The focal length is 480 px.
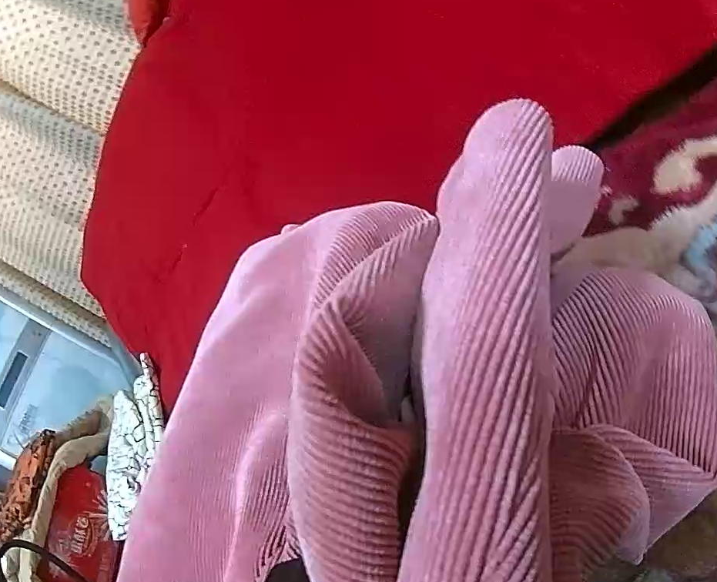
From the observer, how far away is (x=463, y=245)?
0.080 m

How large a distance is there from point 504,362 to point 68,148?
4.173 feet

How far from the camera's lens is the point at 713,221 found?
15.2 cm

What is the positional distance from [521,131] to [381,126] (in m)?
0.325

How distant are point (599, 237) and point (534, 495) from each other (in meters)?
0.186

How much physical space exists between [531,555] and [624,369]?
66 mm

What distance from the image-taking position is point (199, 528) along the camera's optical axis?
12.6 centimetres

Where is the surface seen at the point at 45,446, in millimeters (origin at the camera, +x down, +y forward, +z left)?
(323, 924, 779)

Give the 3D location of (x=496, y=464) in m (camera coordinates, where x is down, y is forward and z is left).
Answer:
(0.023, 0.059, -0.019)

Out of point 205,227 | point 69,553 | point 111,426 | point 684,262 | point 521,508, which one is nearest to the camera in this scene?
point 521,508

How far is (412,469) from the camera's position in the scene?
0.072 metres

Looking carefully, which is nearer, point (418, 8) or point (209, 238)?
point (418, 8)

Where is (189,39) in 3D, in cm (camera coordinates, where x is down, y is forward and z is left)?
(-33.4, 52.5, 22.3)

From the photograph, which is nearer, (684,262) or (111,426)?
(684,262)

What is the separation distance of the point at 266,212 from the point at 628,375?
1.592ft

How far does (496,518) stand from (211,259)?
0.644 m

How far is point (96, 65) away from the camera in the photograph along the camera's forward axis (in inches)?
33.36

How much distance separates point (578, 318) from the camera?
0.359 ft

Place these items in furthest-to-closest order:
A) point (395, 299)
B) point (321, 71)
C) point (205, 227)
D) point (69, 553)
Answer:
1. point (69, 553)
2. point (205, 227)
3. point (321, 71)
4. point (395, 299)

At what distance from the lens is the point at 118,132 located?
0.721 metres

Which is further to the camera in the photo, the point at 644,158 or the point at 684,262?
the point at 644,158

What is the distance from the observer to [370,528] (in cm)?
6.7

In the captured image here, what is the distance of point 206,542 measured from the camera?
0.403 ft
